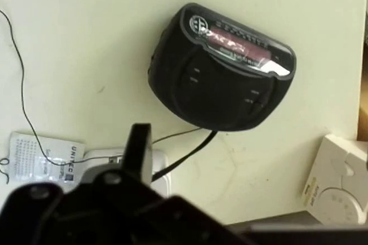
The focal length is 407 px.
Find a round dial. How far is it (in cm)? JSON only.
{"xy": [339, 207], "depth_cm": 46.9}
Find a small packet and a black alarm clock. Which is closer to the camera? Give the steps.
Small packet: pixel (27, 159), depth ≈ 45.4 cm
Black alarm clock: pixel (222, 78), depth ≈ 37.8 cm
Comparison: 37.8 < 45.4
Closer: black alarm clock
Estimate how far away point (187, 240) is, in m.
0.08
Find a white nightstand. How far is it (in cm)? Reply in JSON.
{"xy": [95, 72], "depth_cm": 41.8}
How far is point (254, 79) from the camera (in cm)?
38.1
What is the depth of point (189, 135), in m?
0.46
